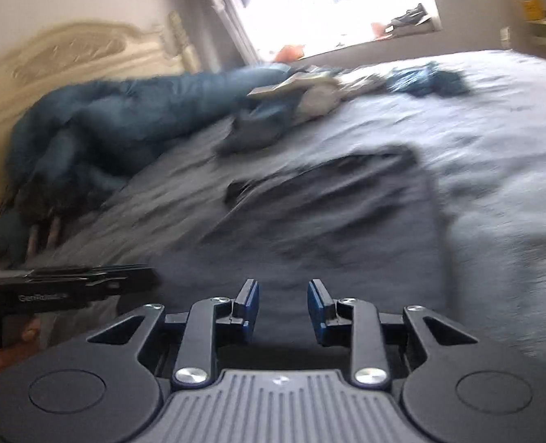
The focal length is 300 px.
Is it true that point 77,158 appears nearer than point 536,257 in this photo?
No

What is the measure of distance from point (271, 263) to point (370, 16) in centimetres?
271.0

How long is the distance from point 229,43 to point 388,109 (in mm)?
2073

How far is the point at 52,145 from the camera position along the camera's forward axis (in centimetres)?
79.6

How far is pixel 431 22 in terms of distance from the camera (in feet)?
5.32

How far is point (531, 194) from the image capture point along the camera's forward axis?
0.673 ft

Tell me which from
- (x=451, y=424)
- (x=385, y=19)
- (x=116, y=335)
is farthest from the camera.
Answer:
(x=385, y=19)

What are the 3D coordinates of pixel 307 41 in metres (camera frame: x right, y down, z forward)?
(0.294, -1.599, 2.362)

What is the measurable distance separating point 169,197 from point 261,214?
0.35 m

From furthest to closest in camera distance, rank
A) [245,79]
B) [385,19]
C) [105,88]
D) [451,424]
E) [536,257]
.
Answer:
[385,19] → [245,79] → [105,88] → [536,257] → [451,424]

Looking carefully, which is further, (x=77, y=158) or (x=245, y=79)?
(x=245, y=79)

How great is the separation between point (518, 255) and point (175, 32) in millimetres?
2330

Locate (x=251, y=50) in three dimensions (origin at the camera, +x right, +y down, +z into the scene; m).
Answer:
(-0.183, -1.406, 2.227)

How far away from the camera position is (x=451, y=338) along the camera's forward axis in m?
0.07

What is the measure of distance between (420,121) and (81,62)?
157.0cm

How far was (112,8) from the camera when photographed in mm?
1337

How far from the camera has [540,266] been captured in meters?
0.14

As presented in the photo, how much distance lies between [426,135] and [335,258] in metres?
0.32

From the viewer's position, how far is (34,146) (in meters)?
0.86

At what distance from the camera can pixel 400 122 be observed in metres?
0.50

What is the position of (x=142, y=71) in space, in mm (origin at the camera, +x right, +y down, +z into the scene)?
(-789, -901, 1549)

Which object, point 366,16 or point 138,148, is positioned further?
point 366,16

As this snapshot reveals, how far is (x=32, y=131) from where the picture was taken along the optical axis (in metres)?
0.87
